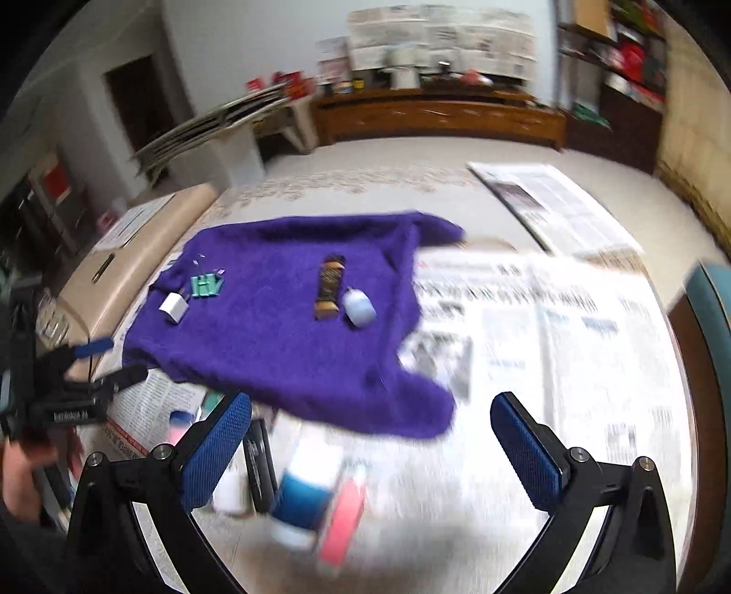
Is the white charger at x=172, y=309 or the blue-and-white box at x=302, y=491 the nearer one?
It looks like the blue-and-white box is nearer.
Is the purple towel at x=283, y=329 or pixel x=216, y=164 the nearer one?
It looks like the purple towel at x=283, y=329 is nearer.
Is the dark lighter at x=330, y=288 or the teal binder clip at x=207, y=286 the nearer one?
It looks like the dark lighter is nearer.
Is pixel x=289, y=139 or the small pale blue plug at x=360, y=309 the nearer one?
It looks like the small pale blue plug at x=360, y=309 is nearer.
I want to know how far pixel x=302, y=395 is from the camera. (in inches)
That's 7.6 in.
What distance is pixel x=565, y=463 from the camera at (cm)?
Pixel x=565, y=463 sits about 5.8 cm away.
